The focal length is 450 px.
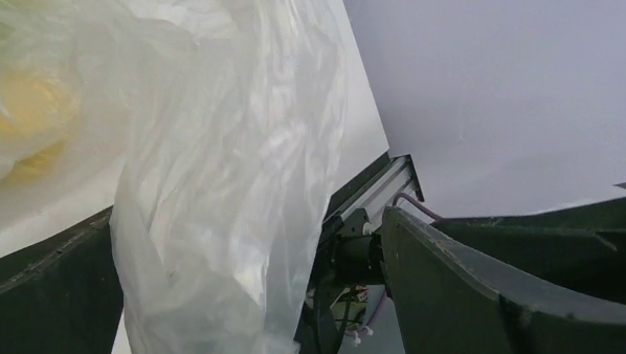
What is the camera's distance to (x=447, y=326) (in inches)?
3.77

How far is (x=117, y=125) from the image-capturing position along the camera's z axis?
35.7cm

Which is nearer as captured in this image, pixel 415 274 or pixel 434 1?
pixel 415 274

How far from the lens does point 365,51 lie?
31.24 inches

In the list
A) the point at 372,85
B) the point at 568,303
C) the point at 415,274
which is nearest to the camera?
the point at 568,303

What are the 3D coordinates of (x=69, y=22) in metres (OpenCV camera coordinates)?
(-0.188, -0.119, 0.329)

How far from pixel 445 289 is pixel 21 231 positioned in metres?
0.308

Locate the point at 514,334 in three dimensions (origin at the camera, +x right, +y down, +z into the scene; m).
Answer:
(0.030, 0.023, 0.070)

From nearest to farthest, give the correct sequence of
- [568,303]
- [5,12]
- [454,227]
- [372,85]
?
[568,303], [454,227], [5,12], [372,85]

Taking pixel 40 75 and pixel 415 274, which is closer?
pixel 415 274

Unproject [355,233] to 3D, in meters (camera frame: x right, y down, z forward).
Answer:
(0.058, 0.078, 0.645)

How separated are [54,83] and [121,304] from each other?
257mm

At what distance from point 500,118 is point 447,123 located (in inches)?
3.20

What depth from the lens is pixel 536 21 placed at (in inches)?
26.13

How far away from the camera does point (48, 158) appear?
32.0cm

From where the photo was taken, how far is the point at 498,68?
2.323 ft

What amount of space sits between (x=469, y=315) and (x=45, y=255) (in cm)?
8.6

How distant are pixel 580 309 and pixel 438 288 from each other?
33 millimetres

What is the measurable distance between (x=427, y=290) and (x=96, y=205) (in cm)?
31.1

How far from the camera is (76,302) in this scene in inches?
3.97

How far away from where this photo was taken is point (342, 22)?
731 millimetres

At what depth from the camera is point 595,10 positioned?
0.629 meters

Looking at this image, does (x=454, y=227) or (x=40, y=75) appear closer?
(x=454, y=227)
